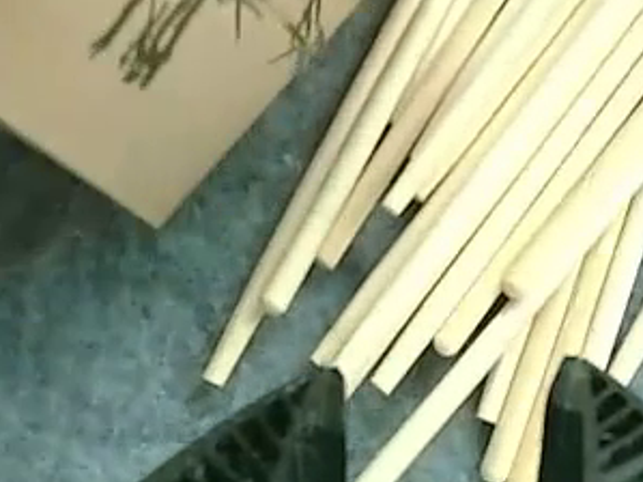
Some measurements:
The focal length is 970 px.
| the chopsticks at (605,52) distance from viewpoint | 20.6 centimeters. |
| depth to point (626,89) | 20.4 centimeters. |
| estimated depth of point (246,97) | 15.8 centimeters. |
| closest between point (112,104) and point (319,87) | Point (112,104). |
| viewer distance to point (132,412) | 18.5 centimeters. |
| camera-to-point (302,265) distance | 18.5 centimeters. |
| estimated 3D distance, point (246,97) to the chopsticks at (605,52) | 9.0 centimeters. |
